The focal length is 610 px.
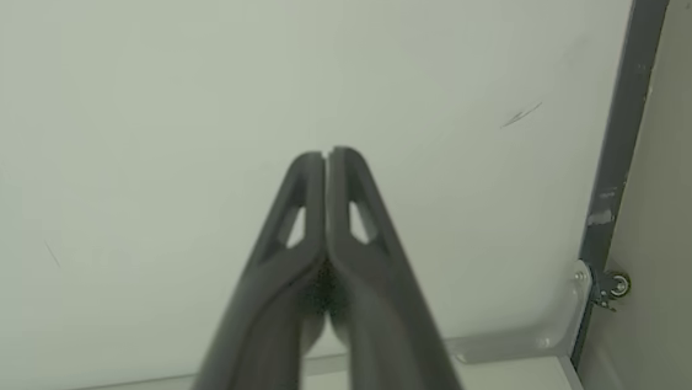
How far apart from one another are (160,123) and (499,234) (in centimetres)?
50.5

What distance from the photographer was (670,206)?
78.6 centimetres

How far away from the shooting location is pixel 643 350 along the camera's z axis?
2.985ft

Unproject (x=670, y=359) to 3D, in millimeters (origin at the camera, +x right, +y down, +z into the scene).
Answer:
(421, 214, 845)

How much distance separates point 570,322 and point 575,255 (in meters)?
0.10

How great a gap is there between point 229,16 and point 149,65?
0.346 feet

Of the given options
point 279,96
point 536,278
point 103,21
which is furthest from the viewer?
point 536,278

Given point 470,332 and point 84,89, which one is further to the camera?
point 470,332

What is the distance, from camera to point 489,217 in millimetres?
882

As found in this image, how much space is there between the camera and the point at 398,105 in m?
0.74

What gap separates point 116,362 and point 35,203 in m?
0.33

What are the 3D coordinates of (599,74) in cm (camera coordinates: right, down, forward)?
(30.7, -14.7, 75.9)

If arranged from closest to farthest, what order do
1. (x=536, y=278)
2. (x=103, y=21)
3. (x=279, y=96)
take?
(x=103, y=21), (x=279, y=96), (x=536, y=278)

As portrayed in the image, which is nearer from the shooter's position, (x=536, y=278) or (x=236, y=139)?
(x=236, y=139)

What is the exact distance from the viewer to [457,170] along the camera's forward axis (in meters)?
0.82

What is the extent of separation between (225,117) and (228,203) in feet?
0.43

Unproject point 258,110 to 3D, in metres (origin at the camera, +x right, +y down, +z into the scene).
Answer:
(-0.104, -0.100, 0.708)

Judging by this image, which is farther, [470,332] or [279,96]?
[470,332]

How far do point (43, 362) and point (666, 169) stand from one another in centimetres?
91.2

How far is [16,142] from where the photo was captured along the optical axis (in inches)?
26.55

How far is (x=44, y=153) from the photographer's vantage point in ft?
2.26

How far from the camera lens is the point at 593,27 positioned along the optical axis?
0.72 metres

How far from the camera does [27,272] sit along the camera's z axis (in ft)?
2.62
